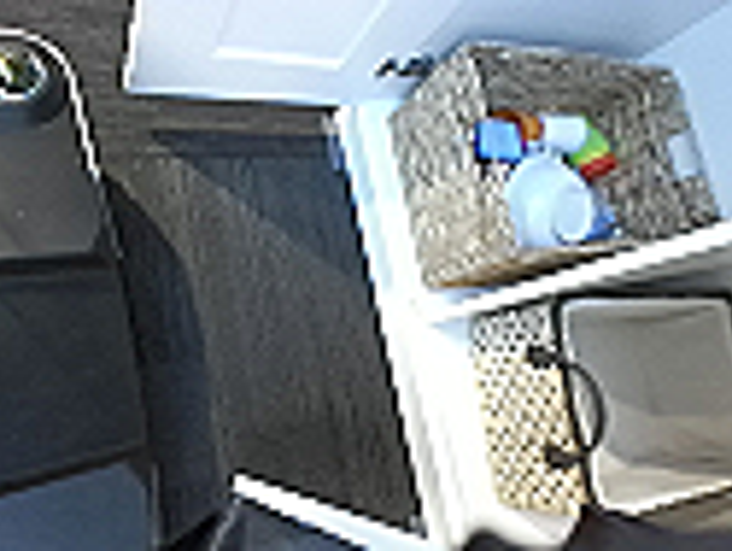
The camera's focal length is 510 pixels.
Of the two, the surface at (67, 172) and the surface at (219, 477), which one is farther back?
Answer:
the surface at (219, 477)
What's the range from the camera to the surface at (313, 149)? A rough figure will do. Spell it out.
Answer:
nine hundred nine millimetres
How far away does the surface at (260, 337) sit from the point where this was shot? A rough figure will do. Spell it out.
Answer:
seven hundred eighty-four millimetres
